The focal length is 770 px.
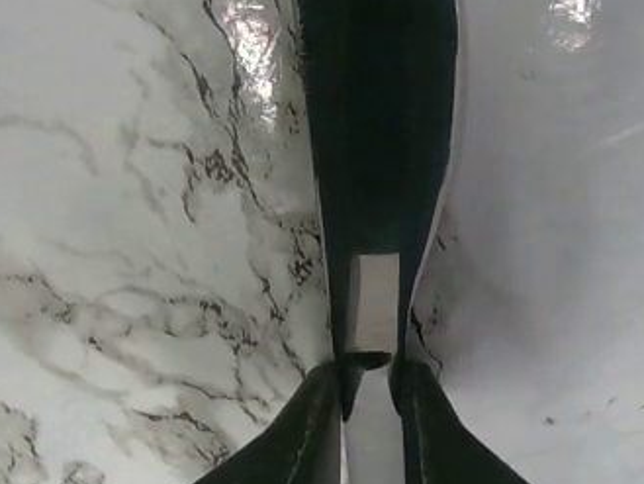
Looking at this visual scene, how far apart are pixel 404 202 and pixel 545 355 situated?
44 millimetres

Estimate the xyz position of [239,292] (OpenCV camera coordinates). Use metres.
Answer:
(-0.014, 0.009, 0.139)

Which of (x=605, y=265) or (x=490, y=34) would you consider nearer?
(x=490, y=34)

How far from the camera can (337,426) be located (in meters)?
0.122

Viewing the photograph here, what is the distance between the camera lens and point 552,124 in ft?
0.367

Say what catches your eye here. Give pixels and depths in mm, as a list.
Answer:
- silver knife (370, 40): 106 mm

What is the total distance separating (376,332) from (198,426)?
4.9cm

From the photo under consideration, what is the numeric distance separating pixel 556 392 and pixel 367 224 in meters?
0.055

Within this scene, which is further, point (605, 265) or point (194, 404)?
point (194, 404)

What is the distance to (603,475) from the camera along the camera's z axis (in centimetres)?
16.1

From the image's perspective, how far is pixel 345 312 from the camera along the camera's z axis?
136 millimetres

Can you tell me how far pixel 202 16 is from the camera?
109 millimetres

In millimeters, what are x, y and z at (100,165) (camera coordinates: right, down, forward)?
(-34, -12, 125)

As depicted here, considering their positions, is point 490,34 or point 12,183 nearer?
point 490,34

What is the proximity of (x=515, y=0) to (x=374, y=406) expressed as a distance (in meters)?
0.083

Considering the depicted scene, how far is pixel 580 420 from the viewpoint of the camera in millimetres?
151

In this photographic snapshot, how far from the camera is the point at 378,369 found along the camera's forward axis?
0.474 feet

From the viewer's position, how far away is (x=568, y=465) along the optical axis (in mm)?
160
